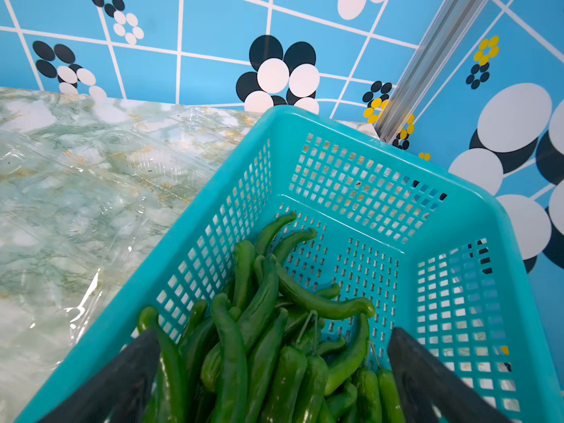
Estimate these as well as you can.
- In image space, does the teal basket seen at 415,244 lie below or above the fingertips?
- above
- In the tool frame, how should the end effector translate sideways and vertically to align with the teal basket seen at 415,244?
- right by 188 mm and down by 85 mm
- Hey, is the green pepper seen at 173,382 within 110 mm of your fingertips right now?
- yes
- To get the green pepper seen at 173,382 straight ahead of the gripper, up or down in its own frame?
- down
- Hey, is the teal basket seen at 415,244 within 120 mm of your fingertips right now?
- no
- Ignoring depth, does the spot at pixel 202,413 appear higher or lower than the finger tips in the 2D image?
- lower
